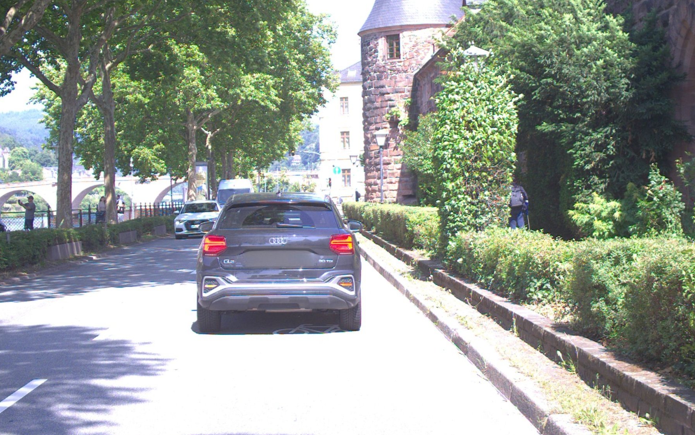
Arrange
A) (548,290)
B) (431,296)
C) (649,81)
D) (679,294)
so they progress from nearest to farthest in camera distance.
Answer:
(679,294) < (548,290) < (431,296) < (649,81)

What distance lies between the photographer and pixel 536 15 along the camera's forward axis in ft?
108

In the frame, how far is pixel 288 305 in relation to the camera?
13.7 m

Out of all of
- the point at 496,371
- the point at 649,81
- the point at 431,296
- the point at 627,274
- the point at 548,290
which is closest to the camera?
the point at 627,274

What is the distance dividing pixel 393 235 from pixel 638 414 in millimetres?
27357

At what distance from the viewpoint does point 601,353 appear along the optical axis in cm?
950

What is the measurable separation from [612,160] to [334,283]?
16.9 m

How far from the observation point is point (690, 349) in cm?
811

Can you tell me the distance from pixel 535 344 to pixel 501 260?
4.21 meters

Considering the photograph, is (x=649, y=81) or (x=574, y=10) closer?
(x=649, y=81)

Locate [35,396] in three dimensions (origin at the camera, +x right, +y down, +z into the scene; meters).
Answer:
(-2.33, 1.32, 9.95)

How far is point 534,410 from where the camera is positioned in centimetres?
895

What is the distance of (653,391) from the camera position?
7847 mm

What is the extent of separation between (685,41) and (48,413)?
904 inches

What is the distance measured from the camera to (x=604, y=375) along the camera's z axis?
30.3 ft

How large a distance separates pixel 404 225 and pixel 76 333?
62.4 feet

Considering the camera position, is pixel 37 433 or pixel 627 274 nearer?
pixel 37 433

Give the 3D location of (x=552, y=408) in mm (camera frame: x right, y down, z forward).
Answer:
(1290, 1192, 8434)

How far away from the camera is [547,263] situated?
13252mm

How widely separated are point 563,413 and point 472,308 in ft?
24.0

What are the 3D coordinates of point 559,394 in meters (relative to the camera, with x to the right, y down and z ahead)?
(1.39, 1.15, 8.77)

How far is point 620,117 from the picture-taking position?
29707 millimetres

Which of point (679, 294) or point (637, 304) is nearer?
point (679, 294)
